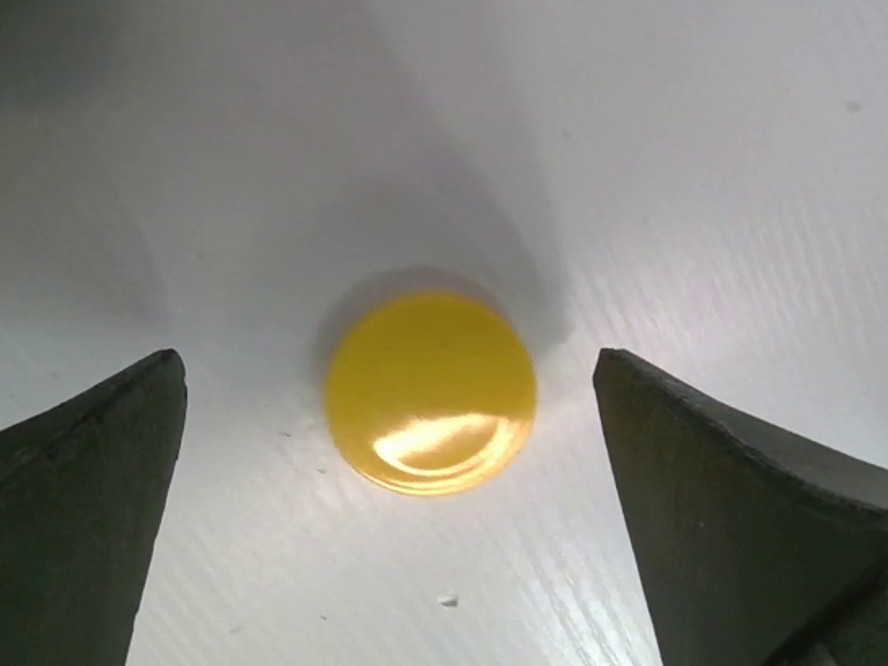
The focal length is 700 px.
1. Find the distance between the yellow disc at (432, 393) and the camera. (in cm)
Approx. 16.4 cm
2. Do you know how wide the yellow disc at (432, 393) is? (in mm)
Approx. 50 mm
